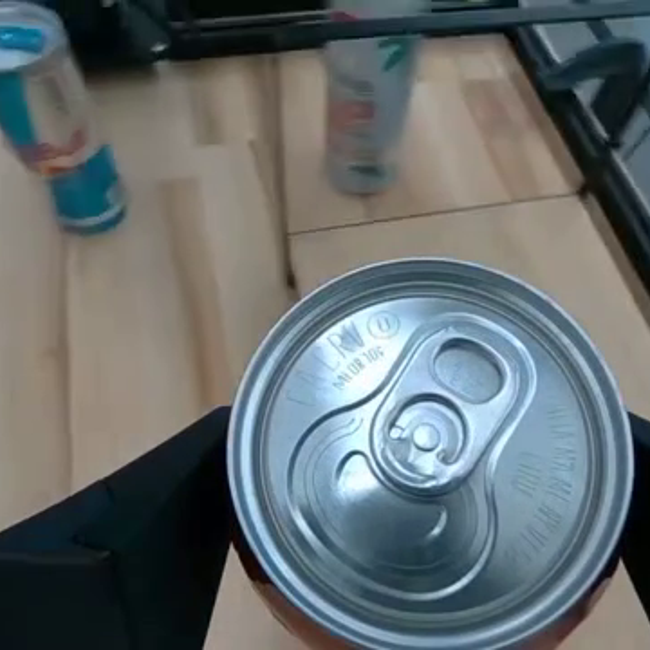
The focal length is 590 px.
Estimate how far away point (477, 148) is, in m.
0.47
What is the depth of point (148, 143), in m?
0.45
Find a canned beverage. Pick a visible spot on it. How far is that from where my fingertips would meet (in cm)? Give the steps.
Where the fingertips would meet: at (427, 428), depth ≈ 10.9 cm
Canned beverage: at (432, 463), depth ≈ 7.6 cm
Ahead = object depth - fingertip depth = 7.6 - 10.9 = -3.3 cm
Right of the fingertips ≈ -0.3 cm
Down from the fingertips ≈ -0.1 cm
Distance = sqrt(ahead^2 + right^2 + down^2) = sqrt((-3.3)^2 + (-0.3)^2 + (-0.1)^2) = 3.3 cm
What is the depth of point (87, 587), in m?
0.06
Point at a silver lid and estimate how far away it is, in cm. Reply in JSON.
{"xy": [6, 35], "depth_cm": 29.3}
